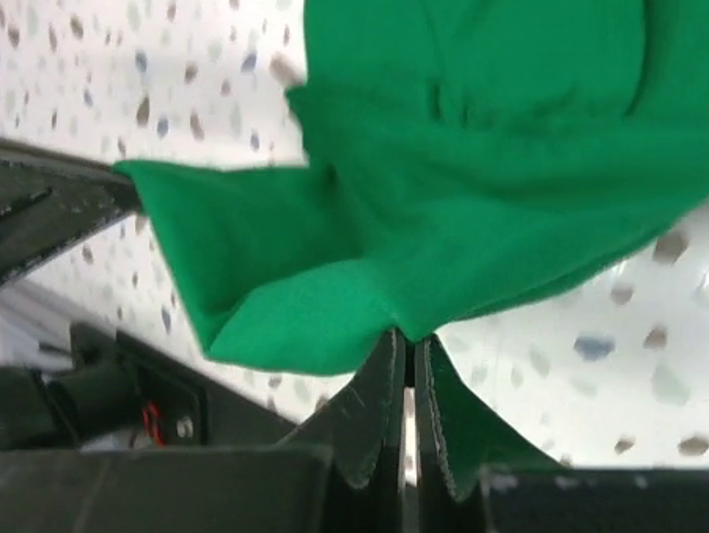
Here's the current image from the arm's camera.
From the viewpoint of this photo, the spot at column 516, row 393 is 32 centimeters away.
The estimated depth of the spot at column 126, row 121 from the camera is 50 centimeters.
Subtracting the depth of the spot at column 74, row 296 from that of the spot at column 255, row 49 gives -23 centimeters.
